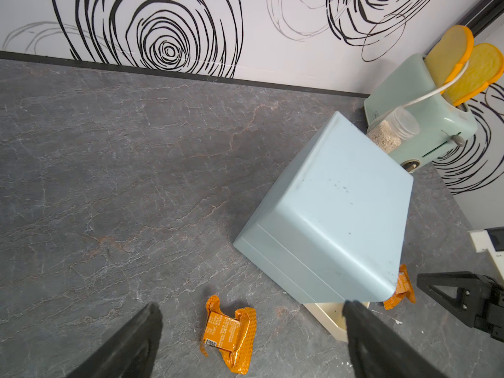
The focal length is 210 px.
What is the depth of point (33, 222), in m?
0.252
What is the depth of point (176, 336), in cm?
25.5
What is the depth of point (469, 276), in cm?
34.2
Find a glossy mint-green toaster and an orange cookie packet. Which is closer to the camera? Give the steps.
Glossy mint-green toaster: pixel (446, 122), depth ≈ 41.5 cm
Orange cookie packet: pixel (228, 332), depth ≈ 26.0 cm
Comparison: 26.0 < 41.5
Closer to the camera: orange cookie packet
